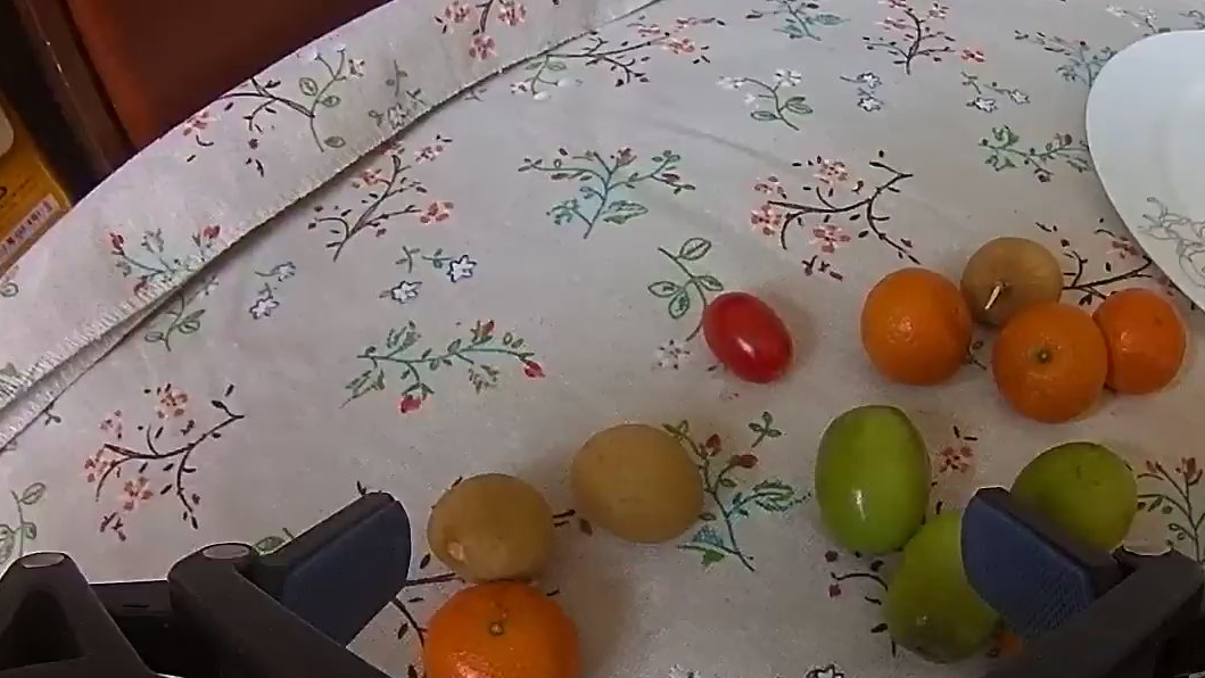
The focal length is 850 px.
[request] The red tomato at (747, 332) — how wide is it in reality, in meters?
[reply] 0.027 m
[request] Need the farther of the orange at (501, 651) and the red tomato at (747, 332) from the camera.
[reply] the red tomato
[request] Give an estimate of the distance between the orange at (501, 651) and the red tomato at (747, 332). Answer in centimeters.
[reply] 10.6 cm
